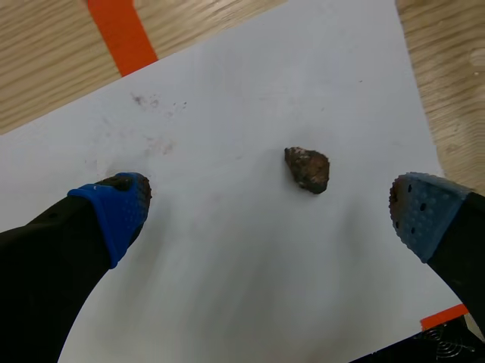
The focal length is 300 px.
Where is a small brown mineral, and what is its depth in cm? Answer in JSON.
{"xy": [307, 169], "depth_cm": 13.9}
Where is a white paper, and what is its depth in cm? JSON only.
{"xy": [228, 250], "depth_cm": 16.7}
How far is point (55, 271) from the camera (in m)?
0.07
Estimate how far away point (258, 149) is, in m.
0.15
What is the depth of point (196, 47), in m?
0.14
